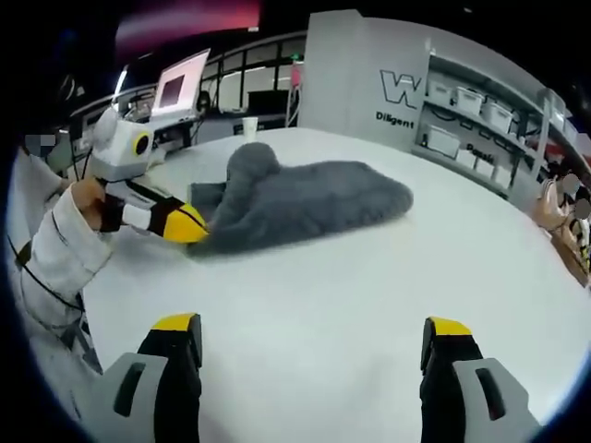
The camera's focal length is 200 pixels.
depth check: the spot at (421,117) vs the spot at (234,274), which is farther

The spot at (421,117), I'd say.

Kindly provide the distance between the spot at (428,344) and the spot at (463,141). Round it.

About 278cm, straight-line.

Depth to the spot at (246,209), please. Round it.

Roughly 22cm.

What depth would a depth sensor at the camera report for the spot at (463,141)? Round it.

It's 170cm away.

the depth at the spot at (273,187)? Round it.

Looks like 27cm.

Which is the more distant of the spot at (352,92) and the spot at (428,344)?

The spot at (352,92) is more distant.

